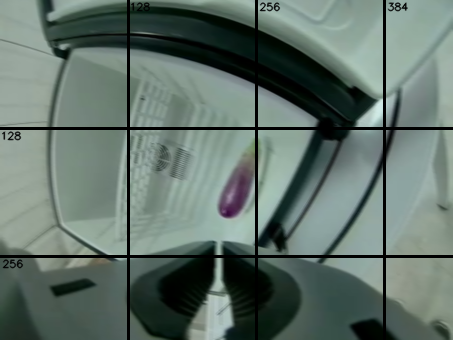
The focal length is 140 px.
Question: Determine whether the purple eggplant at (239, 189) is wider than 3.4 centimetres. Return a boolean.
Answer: true

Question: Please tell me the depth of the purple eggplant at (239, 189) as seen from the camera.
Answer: 26.0 centimetres

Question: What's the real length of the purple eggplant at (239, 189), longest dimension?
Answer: 17.4 centimetres

